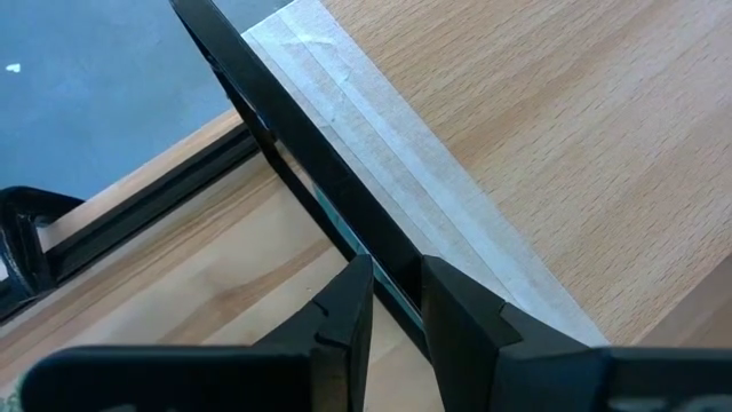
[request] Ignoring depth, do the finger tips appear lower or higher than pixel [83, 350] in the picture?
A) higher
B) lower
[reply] A
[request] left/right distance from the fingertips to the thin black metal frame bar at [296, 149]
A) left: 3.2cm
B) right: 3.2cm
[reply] A
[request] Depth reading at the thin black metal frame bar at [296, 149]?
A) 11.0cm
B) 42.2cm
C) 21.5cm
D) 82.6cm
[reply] A
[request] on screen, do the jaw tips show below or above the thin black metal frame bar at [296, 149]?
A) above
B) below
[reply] B
